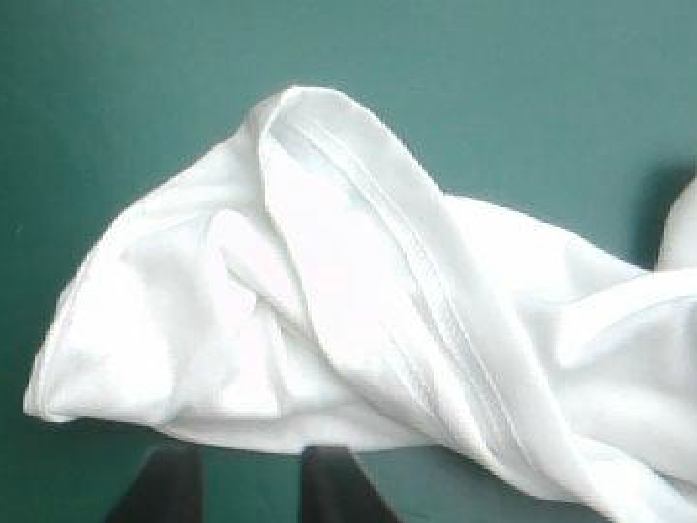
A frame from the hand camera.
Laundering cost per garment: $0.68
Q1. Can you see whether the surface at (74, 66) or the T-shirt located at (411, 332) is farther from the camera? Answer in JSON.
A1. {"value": "surface at (74, 66)"}

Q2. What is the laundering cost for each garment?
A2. The laundering cost is $0.68 per garment.

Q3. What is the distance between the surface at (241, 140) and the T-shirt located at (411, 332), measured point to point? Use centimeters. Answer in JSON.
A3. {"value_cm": 9}

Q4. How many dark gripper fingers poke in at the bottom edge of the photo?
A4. Two dark gripper fingers are visible at the bottom edge.

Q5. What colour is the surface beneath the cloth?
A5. The surface is dark green.

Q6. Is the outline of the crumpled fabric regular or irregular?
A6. The crumpled fabric has an irregular outline.

